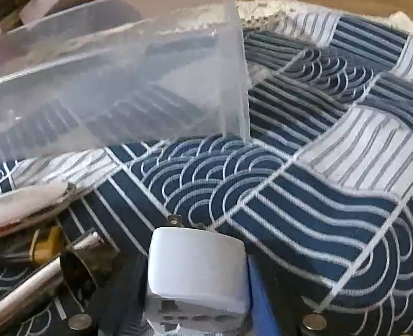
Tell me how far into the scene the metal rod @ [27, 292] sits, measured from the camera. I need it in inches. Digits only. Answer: 5.0
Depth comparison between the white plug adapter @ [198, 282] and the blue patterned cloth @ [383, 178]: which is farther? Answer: blue patterned cloth
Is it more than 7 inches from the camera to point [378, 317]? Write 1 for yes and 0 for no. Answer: 0
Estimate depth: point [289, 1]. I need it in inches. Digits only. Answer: 12.4
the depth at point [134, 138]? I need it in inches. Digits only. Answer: 8.2
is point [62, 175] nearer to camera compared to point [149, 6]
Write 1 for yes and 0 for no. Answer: 1
